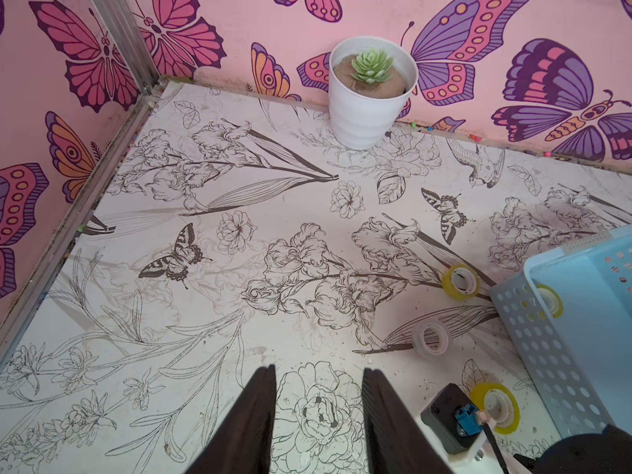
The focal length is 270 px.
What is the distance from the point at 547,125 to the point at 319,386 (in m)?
0.558

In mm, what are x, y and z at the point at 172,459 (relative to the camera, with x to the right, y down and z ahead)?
(-151, 220, 288)

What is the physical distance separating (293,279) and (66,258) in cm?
30.5

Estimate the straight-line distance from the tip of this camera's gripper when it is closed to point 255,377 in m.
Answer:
0.024

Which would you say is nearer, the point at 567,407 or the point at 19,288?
the point at 567,407

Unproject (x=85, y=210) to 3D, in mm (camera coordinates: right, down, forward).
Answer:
(-348, -38, 408)

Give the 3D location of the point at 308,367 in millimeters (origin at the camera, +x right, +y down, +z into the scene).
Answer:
(-9, 149, 328)

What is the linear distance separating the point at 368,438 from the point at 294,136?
44.5 centimetres

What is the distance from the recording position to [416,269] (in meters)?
0.386

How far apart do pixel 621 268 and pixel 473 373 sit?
0.246 metres

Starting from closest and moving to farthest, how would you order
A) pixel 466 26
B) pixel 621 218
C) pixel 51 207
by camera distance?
pixel 466 26
pixel 51 207
pixel 621 218

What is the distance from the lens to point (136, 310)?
0.342 m

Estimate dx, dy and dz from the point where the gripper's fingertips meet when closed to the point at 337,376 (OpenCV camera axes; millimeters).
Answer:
(25, 110, 230)

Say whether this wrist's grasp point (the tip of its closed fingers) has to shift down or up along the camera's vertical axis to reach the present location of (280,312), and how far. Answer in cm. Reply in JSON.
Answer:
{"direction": "down", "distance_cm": 4.4}

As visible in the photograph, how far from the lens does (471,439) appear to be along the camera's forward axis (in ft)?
0.673

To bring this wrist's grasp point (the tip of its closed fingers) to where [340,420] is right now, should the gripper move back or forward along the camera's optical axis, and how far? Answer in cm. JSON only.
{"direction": "forward", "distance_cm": 21.3}

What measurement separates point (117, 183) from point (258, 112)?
0.250 metres

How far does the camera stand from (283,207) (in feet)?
1.352

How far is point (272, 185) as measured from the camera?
0.426 meters

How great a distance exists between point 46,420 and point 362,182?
0.478m

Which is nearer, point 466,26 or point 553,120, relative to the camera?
point 466,26

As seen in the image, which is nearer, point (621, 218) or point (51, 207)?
point (51, 207)

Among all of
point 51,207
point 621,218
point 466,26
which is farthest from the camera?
point 621,218

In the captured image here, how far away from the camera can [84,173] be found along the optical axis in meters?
0.456

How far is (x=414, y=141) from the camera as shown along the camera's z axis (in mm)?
480

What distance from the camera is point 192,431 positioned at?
0.978ft

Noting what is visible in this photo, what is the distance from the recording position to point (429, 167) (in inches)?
18.09
